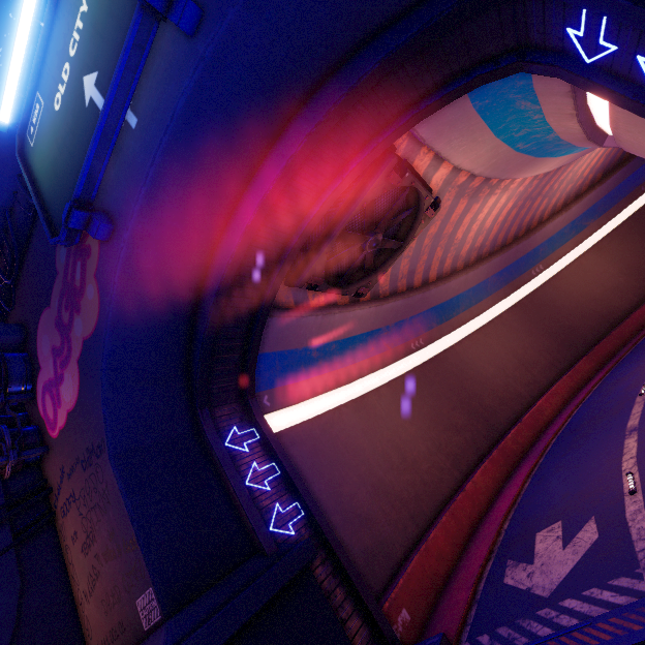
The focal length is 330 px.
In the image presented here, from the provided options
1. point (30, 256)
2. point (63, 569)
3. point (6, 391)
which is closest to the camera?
point (63, 569)

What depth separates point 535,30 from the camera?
678cm

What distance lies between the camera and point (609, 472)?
1073 cm

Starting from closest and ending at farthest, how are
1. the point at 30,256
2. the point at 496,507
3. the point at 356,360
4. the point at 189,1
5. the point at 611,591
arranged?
the point at 189,1, the point at 611,591, the point at 30,256, the point at 496,507, the point at 356,360

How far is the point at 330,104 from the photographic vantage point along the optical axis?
306 inches

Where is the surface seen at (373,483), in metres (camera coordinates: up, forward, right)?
(-6.83, 14.04, 2.17)

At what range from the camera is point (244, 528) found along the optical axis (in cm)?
913

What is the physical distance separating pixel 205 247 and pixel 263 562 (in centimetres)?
872

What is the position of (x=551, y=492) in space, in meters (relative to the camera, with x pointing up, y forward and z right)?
(-6.44, 12.52, 8.66)

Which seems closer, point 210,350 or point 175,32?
point 175,32

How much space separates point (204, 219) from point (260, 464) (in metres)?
7.87

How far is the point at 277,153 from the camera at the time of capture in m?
8.69

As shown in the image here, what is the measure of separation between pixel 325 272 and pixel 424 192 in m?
4.88

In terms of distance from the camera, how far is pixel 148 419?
30.9 ft

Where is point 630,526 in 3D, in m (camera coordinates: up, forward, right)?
(-4.84, 7.84, 7.29)

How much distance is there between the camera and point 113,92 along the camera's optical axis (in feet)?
22.6

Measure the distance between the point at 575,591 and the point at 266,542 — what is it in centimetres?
727

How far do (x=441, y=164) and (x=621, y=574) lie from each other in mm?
13351

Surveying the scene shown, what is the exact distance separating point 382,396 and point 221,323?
10.9 m

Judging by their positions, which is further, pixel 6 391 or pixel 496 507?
pixel 496 507

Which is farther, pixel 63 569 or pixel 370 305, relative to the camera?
pixel 370 305

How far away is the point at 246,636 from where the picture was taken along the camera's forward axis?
7055 millimetres

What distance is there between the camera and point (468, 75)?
8019mm
